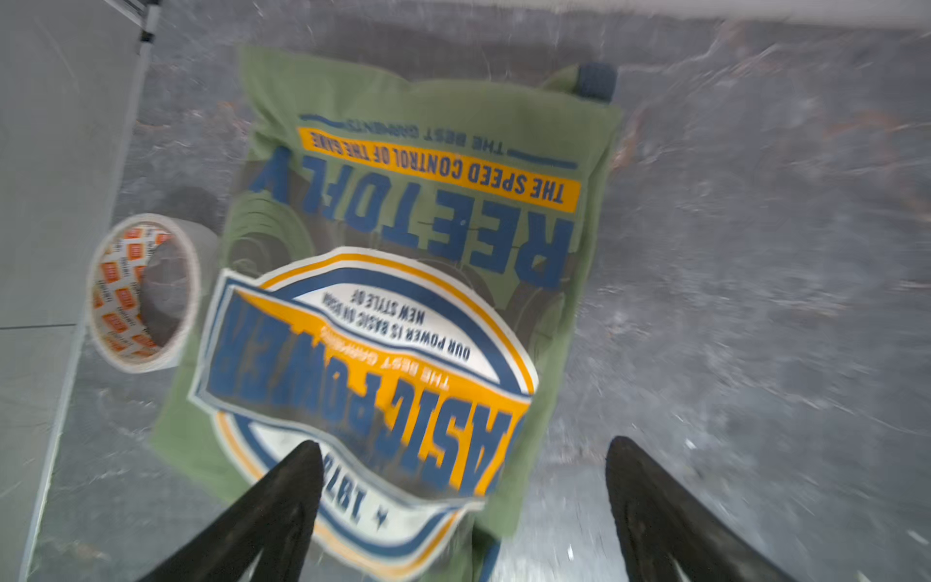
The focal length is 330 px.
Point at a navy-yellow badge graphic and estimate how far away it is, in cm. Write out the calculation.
Pixel: (357, 352)
Edge pixels: (230, 270), (485, 495)
Span in the image = sqrt((485 - 230)**2 + (495 - 270)**2) = 340 px
Actual span ~ 15.9 cm
Distance = focal length * actual span / span in the image = 330 * 15.9 / 340 = 15.4 cm
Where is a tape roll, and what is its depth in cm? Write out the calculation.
Pixel: (127, 348)
Edge pixels: (112, 364), (175, 219)
Span in the image = sqrt((175 - 112)**2 + (364 - 219)**2) = 158 px
Actual span ~ 9.4 cm
Distance = focal length * actual span / span in the image = 330 * 9.4 / 158 = 19.6 cm
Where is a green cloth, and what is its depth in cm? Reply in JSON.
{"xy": [360, 180], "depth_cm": 15.7}
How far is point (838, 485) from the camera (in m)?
0.141
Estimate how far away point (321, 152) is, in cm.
16.3
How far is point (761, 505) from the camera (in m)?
0.146
